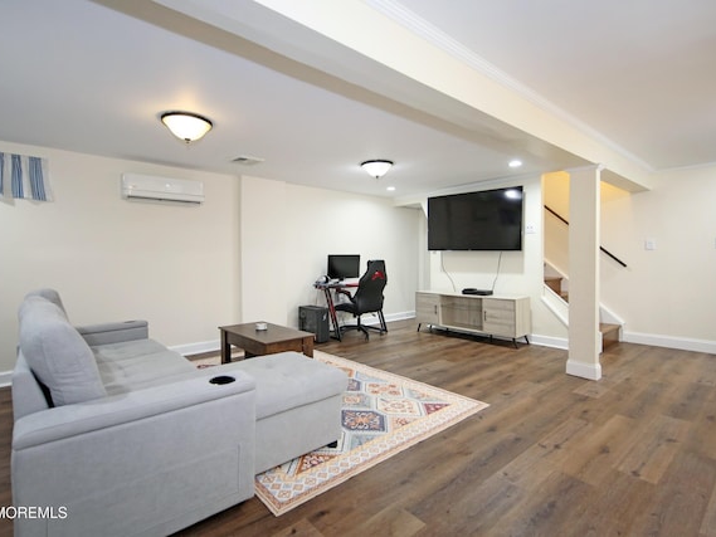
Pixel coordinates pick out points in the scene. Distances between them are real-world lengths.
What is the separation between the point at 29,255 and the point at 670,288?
7197mm

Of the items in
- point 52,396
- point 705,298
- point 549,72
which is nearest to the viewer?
point 52,396

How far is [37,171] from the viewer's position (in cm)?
347

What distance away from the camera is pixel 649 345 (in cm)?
496

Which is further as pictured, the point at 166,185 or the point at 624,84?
the point at 166,185

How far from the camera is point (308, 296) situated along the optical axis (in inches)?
225

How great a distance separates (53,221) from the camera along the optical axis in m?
3.59

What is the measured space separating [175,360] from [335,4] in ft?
7.75

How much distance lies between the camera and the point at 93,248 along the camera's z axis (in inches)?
151

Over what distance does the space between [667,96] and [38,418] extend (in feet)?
12.9

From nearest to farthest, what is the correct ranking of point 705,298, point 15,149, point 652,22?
point 652,22 → point 15,149 → point 705,298

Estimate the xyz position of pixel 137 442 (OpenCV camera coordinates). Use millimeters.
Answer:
(-847, 666, 1417)

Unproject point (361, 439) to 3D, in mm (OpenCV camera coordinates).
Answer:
(19, 1083, 2385)

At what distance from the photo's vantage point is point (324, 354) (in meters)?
4.46

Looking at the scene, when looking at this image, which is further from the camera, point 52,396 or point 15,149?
point 15,149

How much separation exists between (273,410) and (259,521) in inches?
18.6

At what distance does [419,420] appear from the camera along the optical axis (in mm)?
2666

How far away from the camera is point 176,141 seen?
3.43 meters

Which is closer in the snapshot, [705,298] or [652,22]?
[652,22]

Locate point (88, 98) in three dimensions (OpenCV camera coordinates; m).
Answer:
(-1.80, -1.14, 2.46)

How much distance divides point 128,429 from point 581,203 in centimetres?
392

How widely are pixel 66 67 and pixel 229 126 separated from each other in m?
1.13

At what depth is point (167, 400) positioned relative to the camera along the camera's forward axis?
1.51 m
